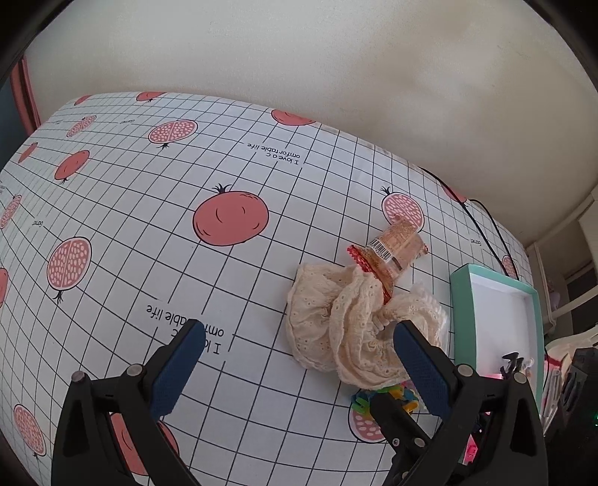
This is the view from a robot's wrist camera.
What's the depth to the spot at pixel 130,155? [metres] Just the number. 0.213
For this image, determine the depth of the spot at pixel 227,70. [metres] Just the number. 0.308
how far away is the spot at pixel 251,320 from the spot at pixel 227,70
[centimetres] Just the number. 43.0
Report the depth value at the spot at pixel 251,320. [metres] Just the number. 0.164
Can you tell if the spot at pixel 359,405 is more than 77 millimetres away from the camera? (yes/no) yes
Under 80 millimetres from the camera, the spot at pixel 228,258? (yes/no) no
